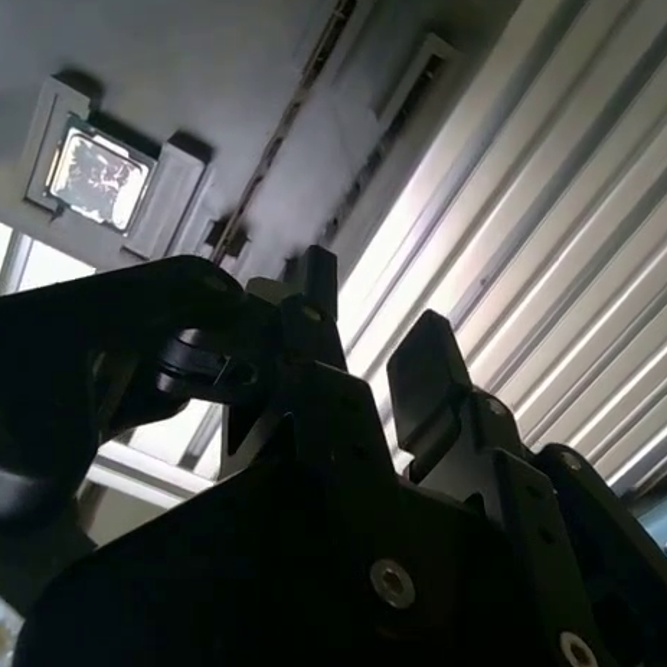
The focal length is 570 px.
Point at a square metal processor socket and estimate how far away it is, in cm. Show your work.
Pixel: (100, 177)
Opposite edges: (55, 156), (143, 194)
Apparent span = √((143 - 55)² + (194 - 156)²) = 96 px
Real span ≈ 3.7 cm
Distance = focal length × real span / apparent span = 570 × 3.7 / 96 = 22.0 cm
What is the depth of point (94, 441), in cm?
6.9
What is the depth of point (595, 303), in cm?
27.4
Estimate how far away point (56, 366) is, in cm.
7.5
